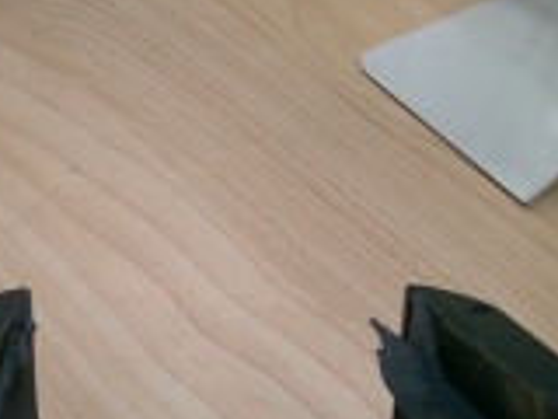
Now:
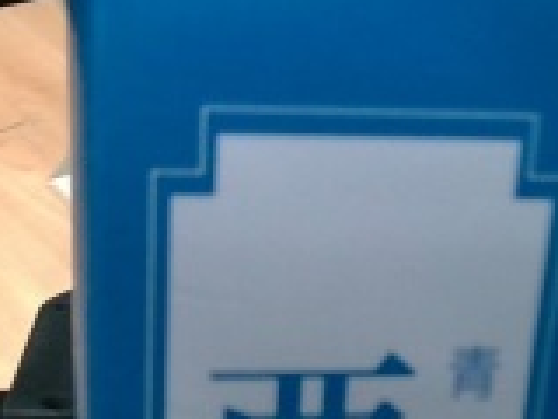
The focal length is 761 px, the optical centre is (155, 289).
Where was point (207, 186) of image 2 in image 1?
out of view
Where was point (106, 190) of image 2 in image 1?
moved
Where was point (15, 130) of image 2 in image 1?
out of view
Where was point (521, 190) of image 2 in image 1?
out of view
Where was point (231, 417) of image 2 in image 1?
out of view
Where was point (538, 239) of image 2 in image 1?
out of view
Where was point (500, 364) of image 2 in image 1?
out of view
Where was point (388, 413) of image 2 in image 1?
out of view
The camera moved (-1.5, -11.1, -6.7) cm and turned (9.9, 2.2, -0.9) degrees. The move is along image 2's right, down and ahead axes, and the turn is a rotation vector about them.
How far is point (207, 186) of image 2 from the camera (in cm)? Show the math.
In image 1: out of view, so can't triangulate
Depth ≈ 4.7 cm
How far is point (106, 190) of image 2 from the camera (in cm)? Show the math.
In image 1: it moved, so can't triangulate
Depth ≈ 4.7 cm
